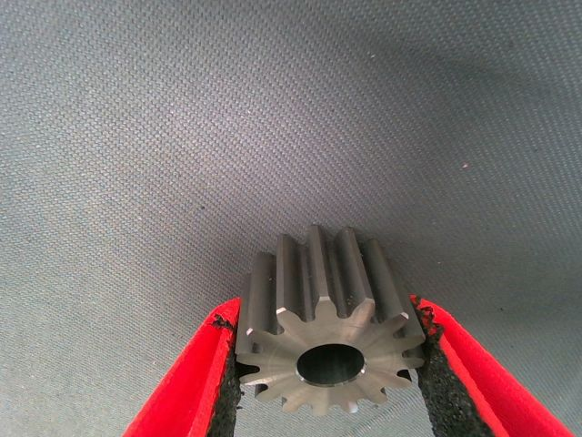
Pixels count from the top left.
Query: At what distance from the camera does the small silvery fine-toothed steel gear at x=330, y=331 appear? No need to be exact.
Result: 7 cm
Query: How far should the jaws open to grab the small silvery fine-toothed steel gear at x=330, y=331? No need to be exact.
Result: 4 cm
